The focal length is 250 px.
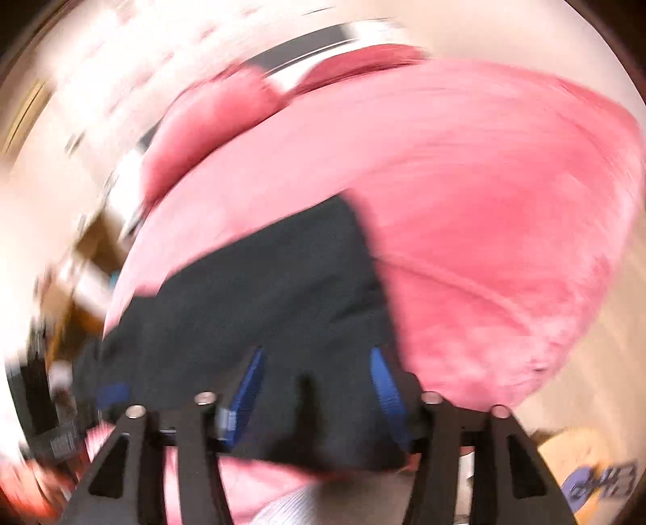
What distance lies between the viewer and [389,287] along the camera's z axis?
0.193 metres

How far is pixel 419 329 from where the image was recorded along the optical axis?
0.527 feet

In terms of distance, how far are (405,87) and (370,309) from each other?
24.91 inches

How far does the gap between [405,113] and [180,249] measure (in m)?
0.506

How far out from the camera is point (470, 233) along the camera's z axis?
18.3cm

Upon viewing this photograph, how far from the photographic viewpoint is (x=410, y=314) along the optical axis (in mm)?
171

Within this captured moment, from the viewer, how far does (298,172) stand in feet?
1.235

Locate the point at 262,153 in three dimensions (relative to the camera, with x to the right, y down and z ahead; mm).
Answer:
(-143, -315, 554)

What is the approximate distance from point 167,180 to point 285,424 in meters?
1.191

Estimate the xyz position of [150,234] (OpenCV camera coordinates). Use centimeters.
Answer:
(-57.0, -15.1, 69.2)

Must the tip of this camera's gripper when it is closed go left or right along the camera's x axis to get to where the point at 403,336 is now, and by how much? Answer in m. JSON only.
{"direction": "right", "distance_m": 0.057}

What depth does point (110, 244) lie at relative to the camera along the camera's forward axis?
1.718 metres

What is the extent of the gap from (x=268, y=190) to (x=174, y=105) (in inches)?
55.75

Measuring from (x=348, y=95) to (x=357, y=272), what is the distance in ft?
2.317

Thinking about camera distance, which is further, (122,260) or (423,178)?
(122,260)

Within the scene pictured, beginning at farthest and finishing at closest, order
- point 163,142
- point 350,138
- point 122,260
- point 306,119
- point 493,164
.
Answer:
point 122,260 > point 163,142 > point 306,119 > point 350,138 > point 493,164

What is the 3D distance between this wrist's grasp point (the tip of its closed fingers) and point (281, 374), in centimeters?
6.3

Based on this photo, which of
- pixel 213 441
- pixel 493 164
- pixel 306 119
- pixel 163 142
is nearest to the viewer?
pixel 213 441

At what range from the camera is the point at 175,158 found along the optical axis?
901 mm

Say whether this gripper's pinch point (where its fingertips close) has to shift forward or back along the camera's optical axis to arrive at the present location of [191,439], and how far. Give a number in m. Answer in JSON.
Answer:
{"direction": "back", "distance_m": 0.075}

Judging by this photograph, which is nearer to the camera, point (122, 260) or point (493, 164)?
point (493, 164)

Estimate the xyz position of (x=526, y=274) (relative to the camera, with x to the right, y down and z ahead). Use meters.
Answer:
(0.155, -0.004, 0.138)

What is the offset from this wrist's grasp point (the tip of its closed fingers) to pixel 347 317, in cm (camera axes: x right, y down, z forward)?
(1.9, -0.9, 5.0)

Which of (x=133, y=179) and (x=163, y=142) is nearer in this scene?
(x=163, y=142)

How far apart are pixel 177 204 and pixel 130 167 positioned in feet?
4.522

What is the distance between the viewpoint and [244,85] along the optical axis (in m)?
0.858

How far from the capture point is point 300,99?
92.8cm
